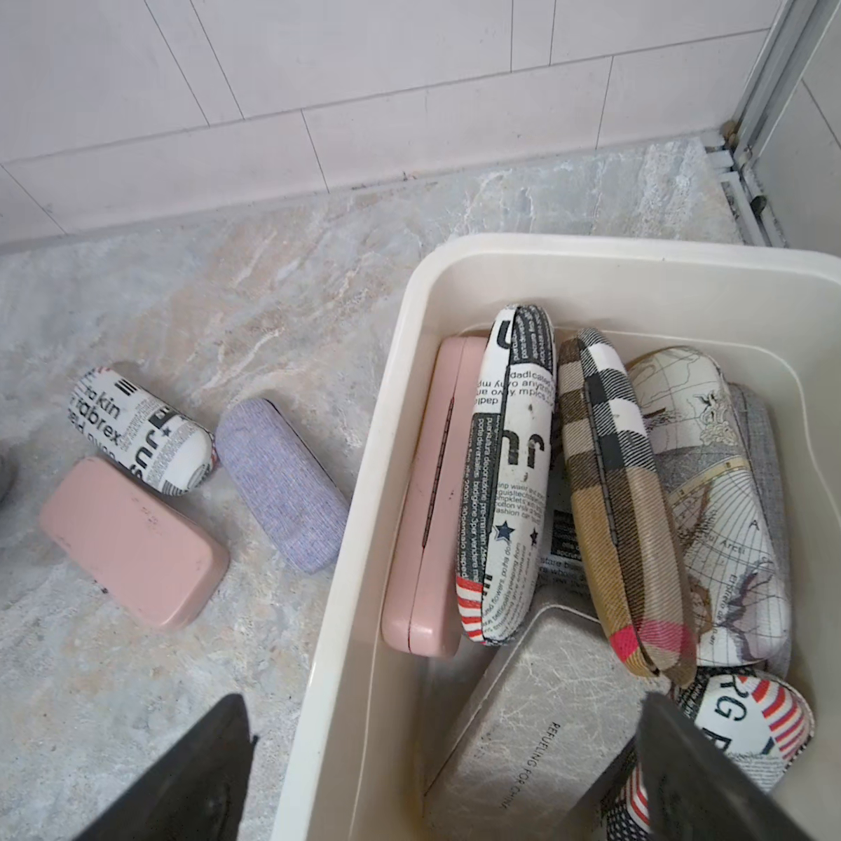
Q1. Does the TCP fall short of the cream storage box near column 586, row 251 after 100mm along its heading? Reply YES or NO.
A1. YES

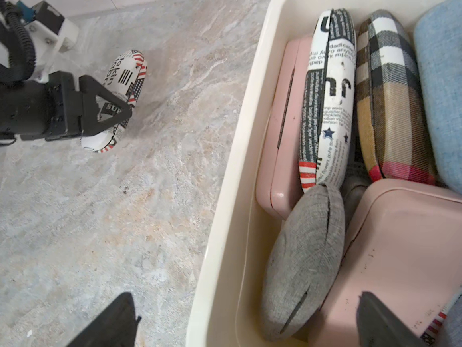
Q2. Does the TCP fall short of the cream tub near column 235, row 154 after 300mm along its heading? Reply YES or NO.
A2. NO

